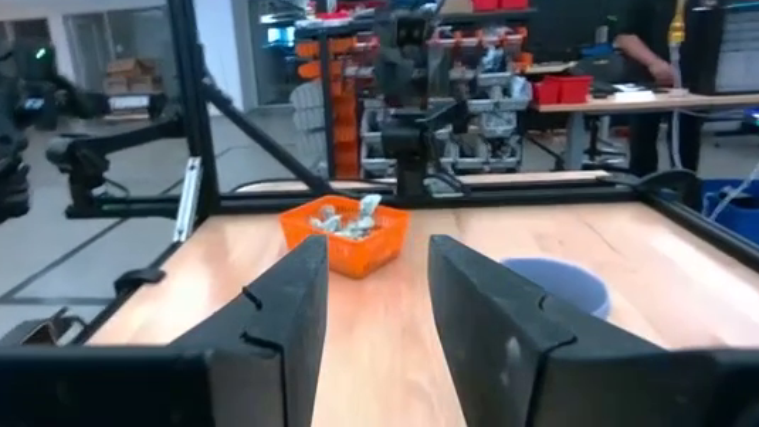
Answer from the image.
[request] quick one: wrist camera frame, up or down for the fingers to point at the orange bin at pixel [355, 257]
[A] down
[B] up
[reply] [A] down
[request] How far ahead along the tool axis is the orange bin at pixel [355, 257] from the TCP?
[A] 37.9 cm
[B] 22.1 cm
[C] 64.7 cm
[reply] [A] 37.9 cm
